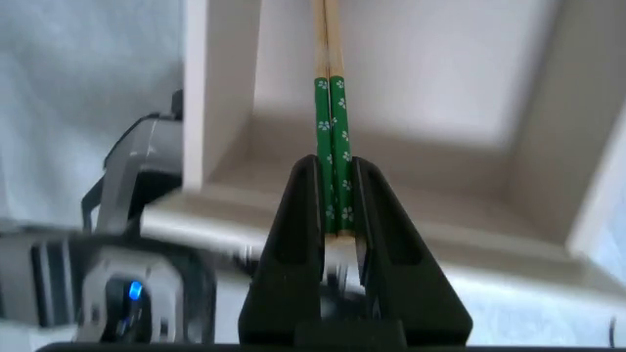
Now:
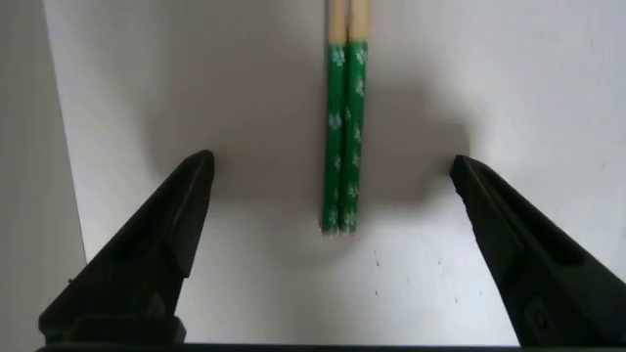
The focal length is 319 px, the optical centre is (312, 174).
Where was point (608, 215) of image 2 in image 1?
[462, 70]
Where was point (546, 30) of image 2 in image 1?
out of view
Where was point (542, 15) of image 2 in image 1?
out of view
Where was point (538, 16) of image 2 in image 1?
out of view
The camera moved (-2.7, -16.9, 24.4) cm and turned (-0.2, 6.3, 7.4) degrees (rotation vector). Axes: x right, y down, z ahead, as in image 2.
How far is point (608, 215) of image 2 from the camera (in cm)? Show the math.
Same point in image 1: (462, 70)
Lens distortion: small
With the camera's turn undone = (462, 70) rotated by (0.2, -6.3, -7.4) degrees = (408, 58)
Parallax in x = 408 - 608 = -200 px
Pixels from centre = 408 - 312 = 96 px
Depth = (focal length · move right - pixels from centre · move ahead) / parallax = (319 · (-2.7) - 96 · 24.4) / (-200) = (-861.3 - 2342.4) / (-200) = -3203.7 / (-200) = 16.0 cm
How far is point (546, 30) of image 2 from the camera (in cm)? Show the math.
Same point in image 1: out of view, so can't triangulate
Depth by eye ≈ 13.2 cm
